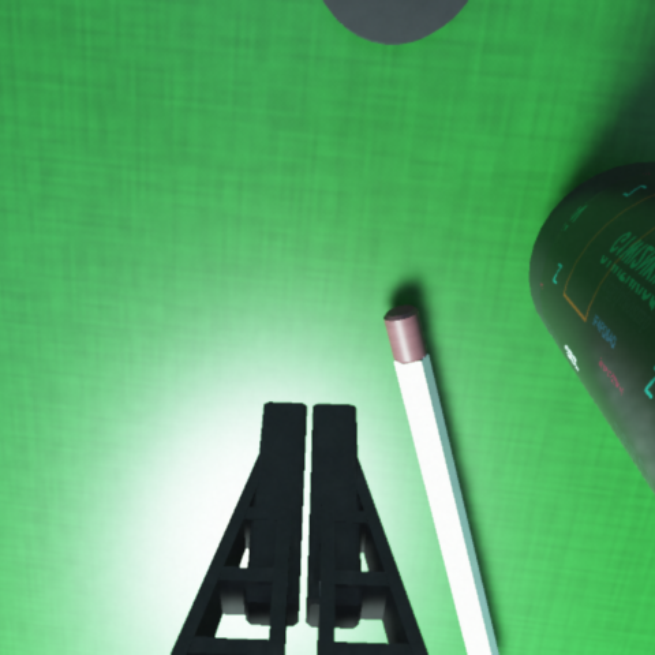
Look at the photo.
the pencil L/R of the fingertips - right
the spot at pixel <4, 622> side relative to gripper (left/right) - left
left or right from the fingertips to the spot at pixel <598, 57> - right
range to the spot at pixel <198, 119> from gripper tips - 4 inches
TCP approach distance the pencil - 2 inches
